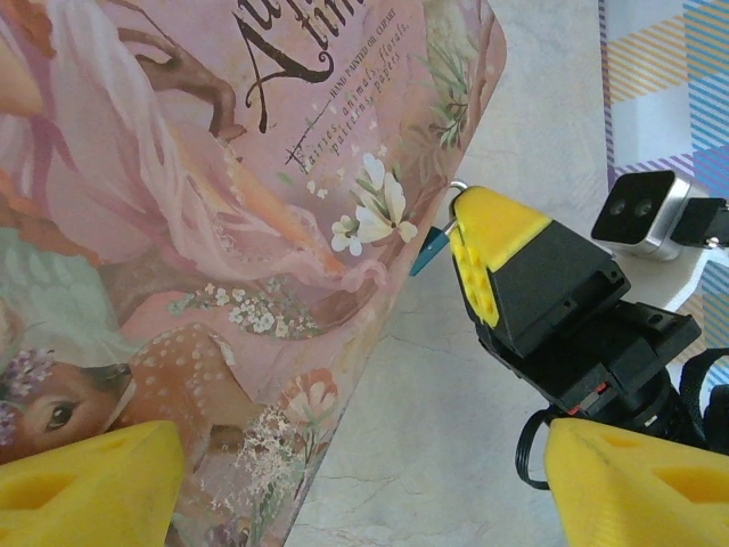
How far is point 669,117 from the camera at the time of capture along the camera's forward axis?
0.568 m

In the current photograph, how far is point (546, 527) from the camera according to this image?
0.386 meters

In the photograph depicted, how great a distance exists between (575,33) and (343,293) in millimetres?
526

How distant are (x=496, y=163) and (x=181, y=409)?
331mm

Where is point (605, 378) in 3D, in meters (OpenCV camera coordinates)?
(0.101, 0.042, 0.181)

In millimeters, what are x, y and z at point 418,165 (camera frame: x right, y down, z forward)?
(22, -39, 160)

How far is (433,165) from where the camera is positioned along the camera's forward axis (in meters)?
0.166

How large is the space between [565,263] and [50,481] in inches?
7.53

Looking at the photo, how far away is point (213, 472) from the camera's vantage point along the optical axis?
0.102m

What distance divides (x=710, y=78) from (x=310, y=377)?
2.173 feet

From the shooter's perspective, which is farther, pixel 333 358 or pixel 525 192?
pixel 525 192

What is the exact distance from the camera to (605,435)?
0.263 feet

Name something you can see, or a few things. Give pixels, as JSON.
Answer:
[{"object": "padlock", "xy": [429, 250]}]

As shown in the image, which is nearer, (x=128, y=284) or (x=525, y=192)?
(x=128, y=284)

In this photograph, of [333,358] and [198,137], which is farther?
[333,358]

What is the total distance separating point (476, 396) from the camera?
0.329 metres

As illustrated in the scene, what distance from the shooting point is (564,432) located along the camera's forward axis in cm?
8.6

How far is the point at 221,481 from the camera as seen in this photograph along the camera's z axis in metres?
0.104
